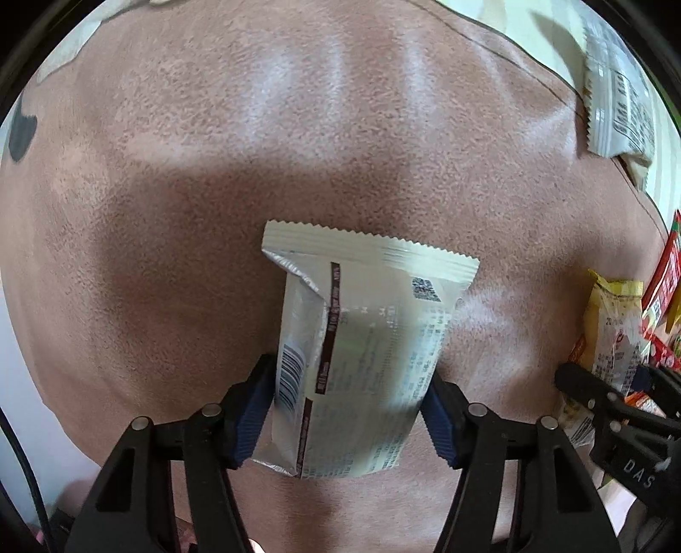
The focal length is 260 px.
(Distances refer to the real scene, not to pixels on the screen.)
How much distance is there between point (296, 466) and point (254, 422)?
29mm

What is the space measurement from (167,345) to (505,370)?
0.185 m

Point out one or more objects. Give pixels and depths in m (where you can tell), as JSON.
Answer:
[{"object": "cream snack packet", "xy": [365, 353], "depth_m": 0.080}, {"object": "brown mat", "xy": [255, 149]}]

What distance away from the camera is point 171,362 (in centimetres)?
10.7

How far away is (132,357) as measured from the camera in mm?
106

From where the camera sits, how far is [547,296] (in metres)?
0.118

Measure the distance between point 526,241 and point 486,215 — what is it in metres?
0.028

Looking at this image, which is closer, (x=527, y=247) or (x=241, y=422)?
(x=241, y=422)

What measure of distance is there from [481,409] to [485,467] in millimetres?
27

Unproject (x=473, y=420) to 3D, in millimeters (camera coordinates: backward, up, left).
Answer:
(-65, -40, -40)

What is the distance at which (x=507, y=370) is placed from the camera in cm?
12.9

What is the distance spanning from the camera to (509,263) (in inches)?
4.13

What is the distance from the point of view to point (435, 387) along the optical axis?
0.290 ft

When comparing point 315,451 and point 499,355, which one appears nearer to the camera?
point 315,451

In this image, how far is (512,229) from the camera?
0.102 m

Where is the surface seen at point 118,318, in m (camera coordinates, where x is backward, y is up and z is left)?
(-0.100, -0.015, 0.119)

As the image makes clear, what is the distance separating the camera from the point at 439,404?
79 mm

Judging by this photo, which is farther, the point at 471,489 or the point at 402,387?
the point at 402,387
